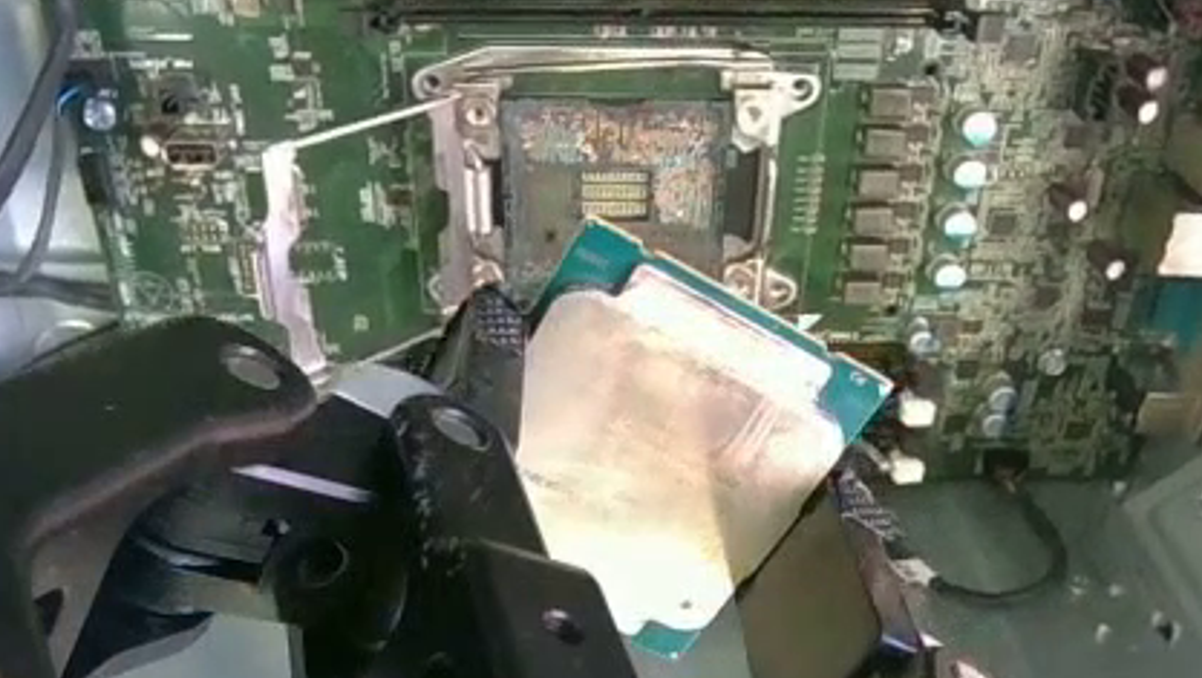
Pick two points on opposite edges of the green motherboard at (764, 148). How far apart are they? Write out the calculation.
Actual size: about 28.4 cm
Edge pixels: (82, 148), (1165, 148)
Apparent size = 1165 - 82 = 1083 px
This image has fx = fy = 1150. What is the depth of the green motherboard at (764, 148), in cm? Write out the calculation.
Depth = focal length * actual size / apparent size = 1150 * 28.4 / 1083 = 30.2 cm
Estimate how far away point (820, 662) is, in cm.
13.2
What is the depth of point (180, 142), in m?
0.29
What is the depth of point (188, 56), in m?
0.29
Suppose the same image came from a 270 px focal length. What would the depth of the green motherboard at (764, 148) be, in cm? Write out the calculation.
Depth = focal length * actual size / apparent size = 270 * 28.4 / 1083 = 7.1 cm
